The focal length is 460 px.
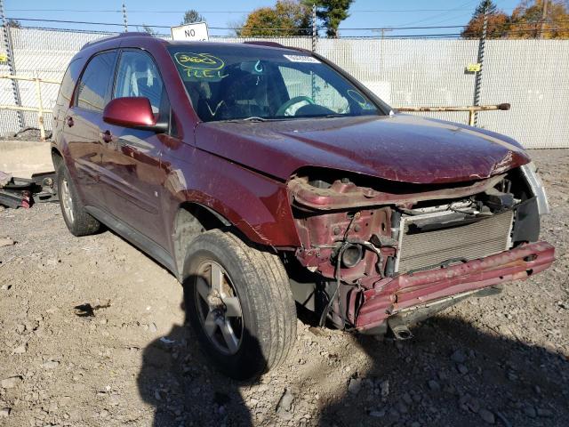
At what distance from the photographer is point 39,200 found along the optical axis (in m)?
6.61

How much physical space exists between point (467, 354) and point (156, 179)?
2.21 m

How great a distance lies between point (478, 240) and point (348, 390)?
1126 mm

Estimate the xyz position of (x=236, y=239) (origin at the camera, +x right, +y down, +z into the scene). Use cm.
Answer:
(-26, 14, 248)

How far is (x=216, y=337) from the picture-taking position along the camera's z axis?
2.76 m

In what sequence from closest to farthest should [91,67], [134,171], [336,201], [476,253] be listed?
[336,201] → [476,253] → [134,171] → [91,67]

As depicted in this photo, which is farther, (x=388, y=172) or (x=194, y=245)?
(x=194, y=245)

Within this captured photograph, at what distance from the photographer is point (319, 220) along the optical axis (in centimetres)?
215

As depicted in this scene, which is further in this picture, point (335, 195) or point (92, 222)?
point (92, 222)

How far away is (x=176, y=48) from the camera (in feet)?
10.4

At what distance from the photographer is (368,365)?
2770mm

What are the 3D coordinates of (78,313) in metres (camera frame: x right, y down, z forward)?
(-1.52, 0.74, 3.42)

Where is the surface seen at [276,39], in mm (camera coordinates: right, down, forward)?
(-189, -4354, 11570)

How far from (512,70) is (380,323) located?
492 inches

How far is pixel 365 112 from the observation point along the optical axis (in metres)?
3.52

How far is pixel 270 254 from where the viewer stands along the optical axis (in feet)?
7.88

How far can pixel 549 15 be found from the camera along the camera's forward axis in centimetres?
3553

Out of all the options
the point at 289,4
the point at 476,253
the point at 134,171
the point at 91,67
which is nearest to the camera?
the point at 476,253

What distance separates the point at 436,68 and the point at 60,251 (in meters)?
10.8

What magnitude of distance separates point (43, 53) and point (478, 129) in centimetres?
1116

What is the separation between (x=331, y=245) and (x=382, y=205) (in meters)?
0.35

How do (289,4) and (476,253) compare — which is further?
(289,4)

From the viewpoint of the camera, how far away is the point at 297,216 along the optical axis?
2.17 m
